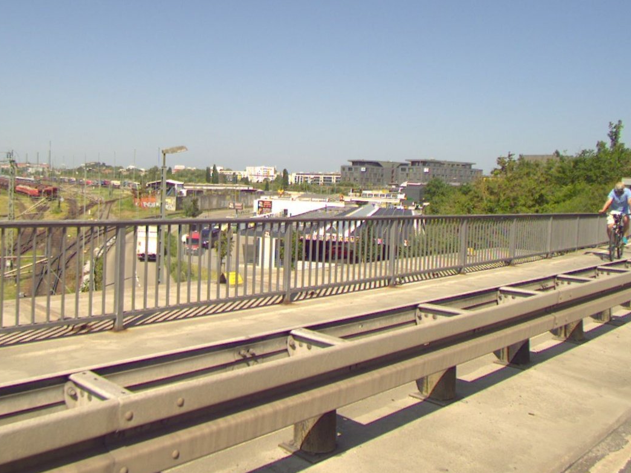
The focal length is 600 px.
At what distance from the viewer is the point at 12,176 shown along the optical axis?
160 ft

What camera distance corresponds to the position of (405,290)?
866 centimetres

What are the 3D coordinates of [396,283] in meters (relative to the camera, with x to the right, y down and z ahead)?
(1.11, 0.64, 9.05)

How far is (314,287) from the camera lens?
750 cm

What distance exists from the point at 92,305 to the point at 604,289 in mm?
38805

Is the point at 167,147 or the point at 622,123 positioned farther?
the point at 622,123

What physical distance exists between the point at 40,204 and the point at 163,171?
37.9m

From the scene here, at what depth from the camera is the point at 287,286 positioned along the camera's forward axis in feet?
26.9

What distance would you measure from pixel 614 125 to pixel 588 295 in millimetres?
70713

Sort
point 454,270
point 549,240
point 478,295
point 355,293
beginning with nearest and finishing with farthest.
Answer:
point 355,293, point 478,295, point 454,270, point 549,240

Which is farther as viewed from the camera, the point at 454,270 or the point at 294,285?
the point at 454,270

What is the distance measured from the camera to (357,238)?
8.24m

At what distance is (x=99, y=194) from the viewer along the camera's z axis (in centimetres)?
7268

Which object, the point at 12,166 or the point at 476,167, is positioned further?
the point at 12,166

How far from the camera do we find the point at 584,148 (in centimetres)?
7964

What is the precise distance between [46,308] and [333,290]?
38475 mm

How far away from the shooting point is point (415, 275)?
1031 cm

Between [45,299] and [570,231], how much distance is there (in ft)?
129

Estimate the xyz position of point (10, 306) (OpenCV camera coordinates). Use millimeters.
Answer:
(-21774, 4969, 40310)

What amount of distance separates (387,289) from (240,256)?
2810mm

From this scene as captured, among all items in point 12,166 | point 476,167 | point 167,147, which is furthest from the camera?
point 12,166

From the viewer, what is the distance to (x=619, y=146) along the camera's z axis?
68.4 m

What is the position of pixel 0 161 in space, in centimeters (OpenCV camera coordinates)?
(-2683, -606, 4739)
